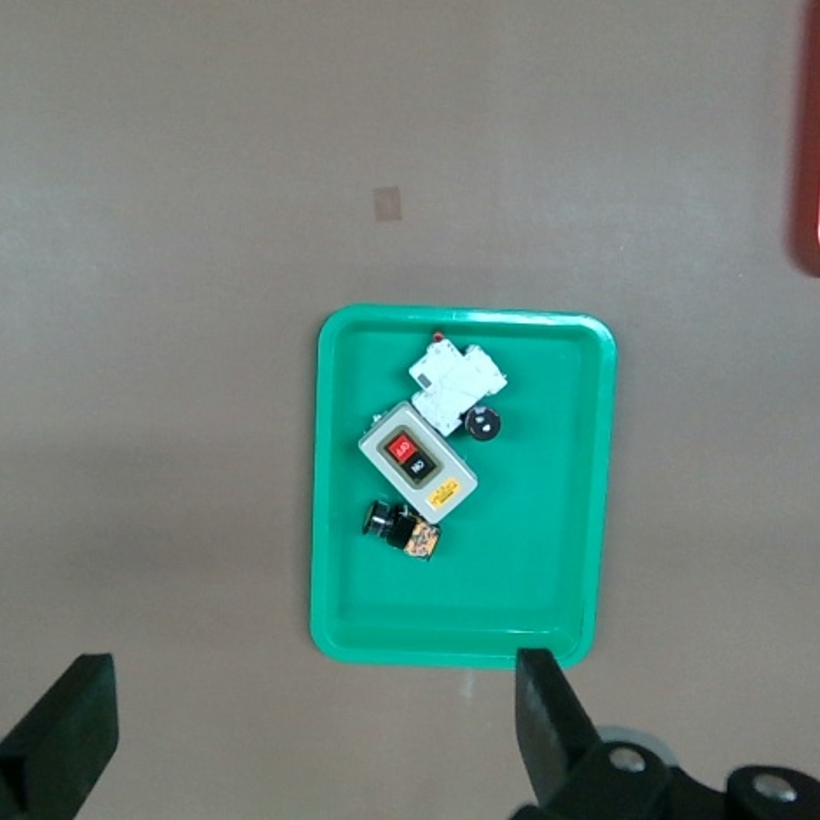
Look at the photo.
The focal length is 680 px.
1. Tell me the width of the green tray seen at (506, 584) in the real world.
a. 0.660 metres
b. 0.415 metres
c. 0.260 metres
c.
